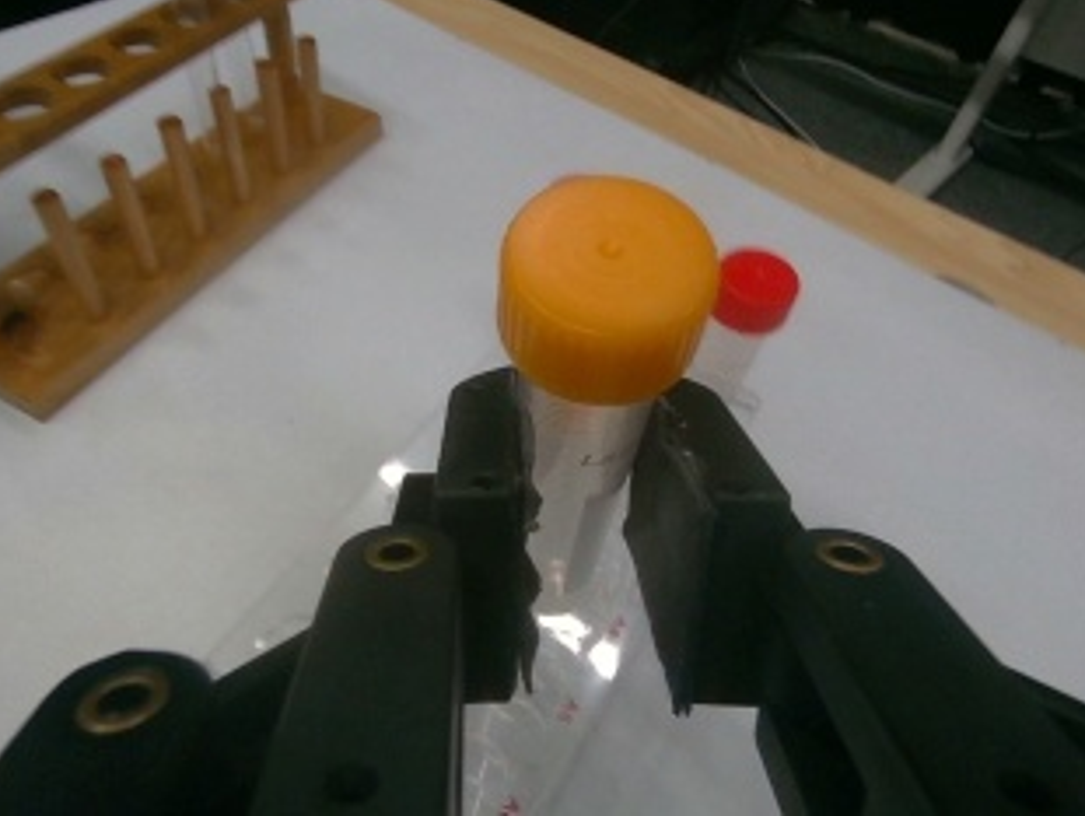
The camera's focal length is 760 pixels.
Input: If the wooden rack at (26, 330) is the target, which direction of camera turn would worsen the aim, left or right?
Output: right
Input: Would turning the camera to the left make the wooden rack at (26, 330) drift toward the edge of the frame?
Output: no
